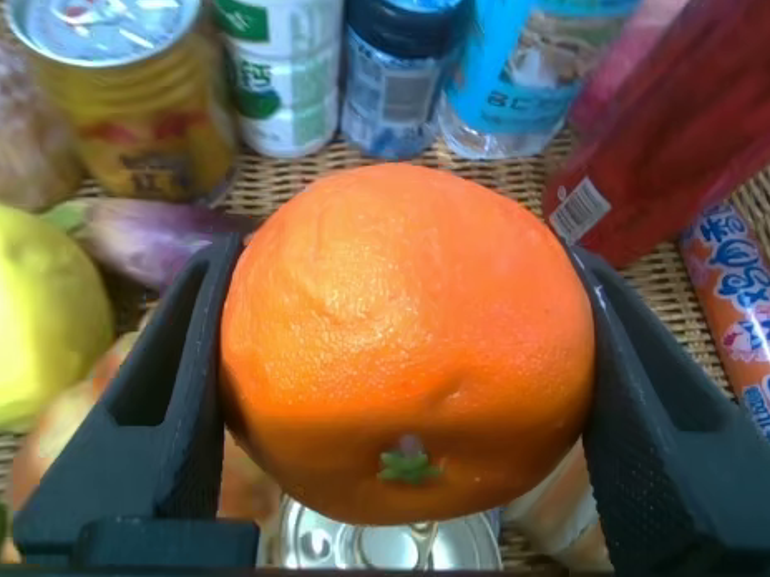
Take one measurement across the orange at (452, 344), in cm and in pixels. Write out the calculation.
Actual size: about 6.7 cm
Opposite edges: (221, 344), (593, 344)
Apparent size = 593 - 221 = 372 px
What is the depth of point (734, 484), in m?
0.075
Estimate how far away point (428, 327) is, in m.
0.082
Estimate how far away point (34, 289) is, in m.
0.170
